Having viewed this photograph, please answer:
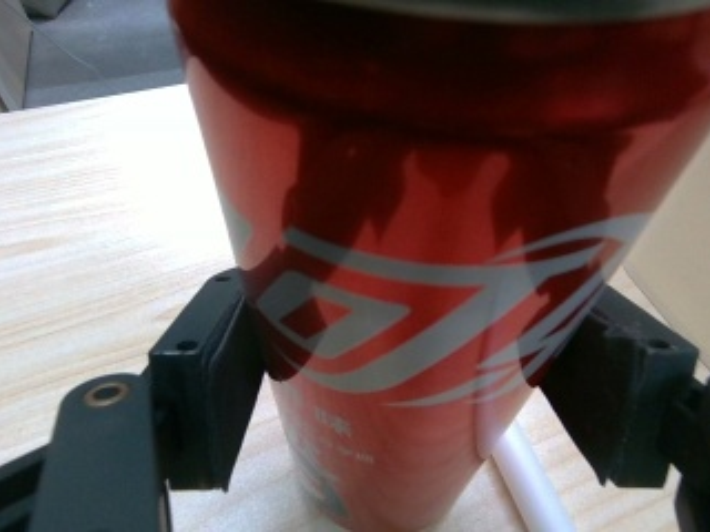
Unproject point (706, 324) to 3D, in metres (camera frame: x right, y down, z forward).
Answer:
(0.130, 0.022, 0.174)

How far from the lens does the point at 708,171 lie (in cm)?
15.9

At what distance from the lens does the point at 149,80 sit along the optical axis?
58.31 inches

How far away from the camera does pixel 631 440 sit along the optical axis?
2.74 inches

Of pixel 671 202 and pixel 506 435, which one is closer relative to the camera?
pixel 506 435

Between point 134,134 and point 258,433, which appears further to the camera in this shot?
point 134,134

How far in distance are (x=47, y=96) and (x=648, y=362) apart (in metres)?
1.706

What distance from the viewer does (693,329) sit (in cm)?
18.0

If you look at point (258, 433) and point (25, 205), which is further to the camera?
point (25, 205)

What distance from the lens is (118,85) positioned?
1.461 m

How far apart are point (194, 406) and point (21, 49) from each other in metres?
1.838

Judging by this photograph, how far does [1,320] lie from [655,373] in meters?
0.211

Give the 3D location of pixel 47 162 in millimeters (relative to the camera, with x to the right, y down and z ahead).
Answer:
(-154, -52, 241)

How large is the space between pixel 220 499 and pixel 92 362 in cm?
7.0

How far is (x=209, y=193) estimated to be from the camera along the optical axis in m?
0.231

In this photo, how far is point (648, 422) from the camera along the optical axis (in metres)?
0.069

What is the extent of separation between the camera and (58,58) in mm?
1540
